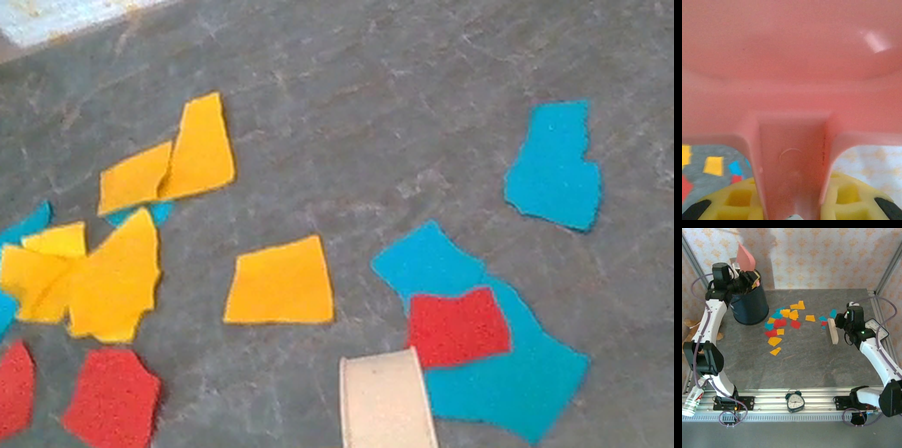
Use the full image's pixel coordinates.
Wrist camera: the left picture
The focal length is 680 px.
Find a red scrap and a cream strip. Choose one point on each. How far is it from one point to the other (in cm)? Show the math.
Red scrap: pixel (460, 325), depth ≈ 32.1 cm
Cream strip: pixel (388, 428), depth ≈ 16.3 cm
Offset across the image ≈ 2.5 cm
Depth offset = 32.1 - 16.3 = 15.8 cm
Distance = sqrt(offset across the image^2 + depth offset^2) = sqrt(2.5^2 + 15.8^2) = 16.0 cm
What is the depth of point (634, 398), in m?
0.284
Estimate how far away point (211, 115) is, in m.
0.434
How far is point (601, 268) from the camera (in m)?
0.314
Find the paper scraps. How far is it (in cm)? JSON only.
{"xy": [279, 284], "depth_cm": 36.2}
